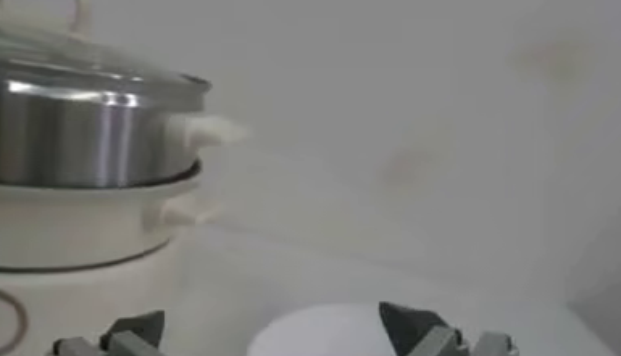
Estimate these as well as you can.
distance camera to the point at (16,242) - 0.310 meters
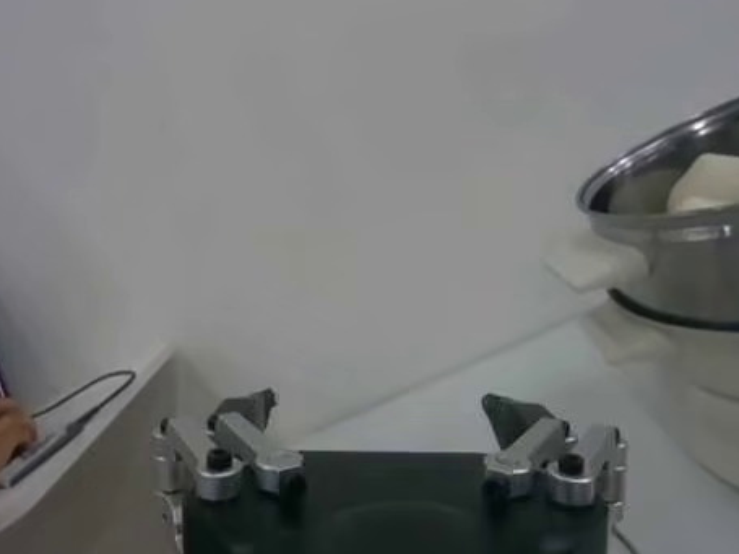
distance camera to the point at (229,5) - 0.631 meters
